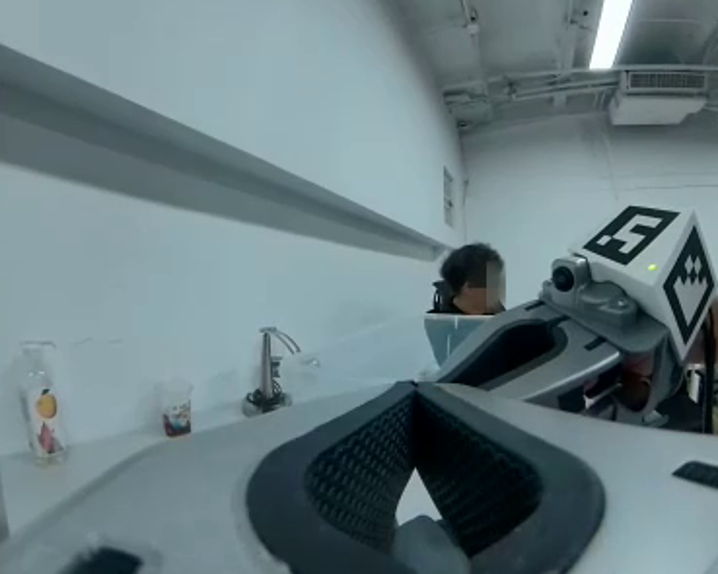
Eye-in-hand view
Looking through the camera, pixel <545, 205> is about 2.6 meters away.
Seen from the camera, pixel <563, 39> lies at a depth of 1.5 meters.
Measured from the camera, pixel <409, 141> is 1.7 meters away.
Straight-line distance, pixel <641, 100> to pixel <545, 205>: 1.4 meters.
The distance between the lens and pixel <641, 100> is 1.6 meters.
